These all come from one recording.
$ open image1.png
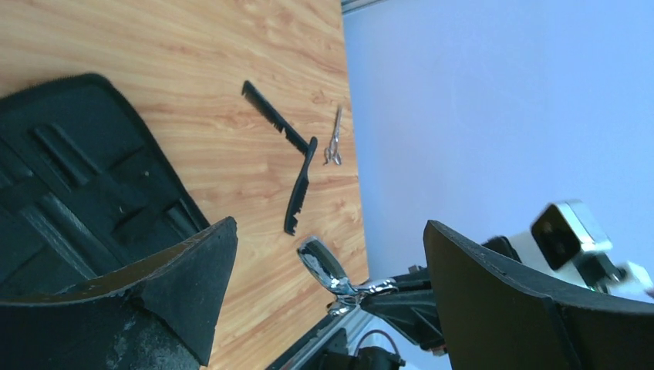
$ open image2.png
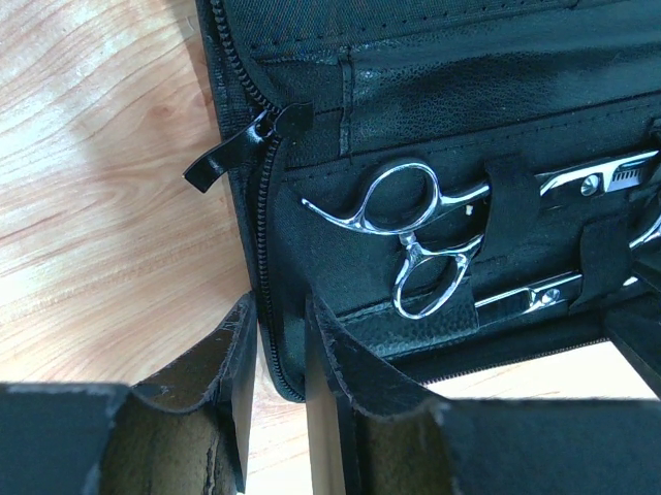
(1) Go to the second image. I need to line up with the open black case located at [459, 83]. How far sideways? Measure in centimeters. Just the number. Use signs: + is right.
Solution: +5
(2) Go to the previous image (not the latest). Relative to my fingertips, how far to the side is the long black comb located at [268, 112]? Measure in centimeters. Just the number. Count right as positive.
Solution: -10
